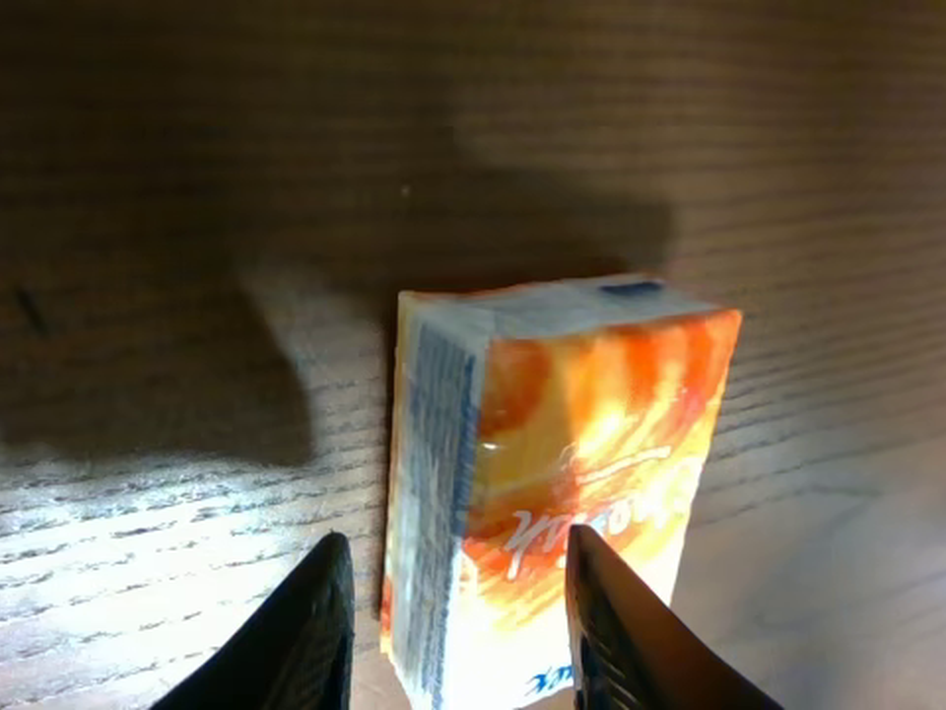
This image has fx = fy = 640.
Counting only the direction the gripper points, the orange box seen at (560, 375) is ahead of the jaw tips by 0.4 inches.
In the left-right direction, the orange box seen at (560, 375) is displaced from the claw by 0.6 inches to the right.
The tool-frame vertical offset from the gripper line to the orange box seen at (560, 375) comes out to 1.2 inches up.
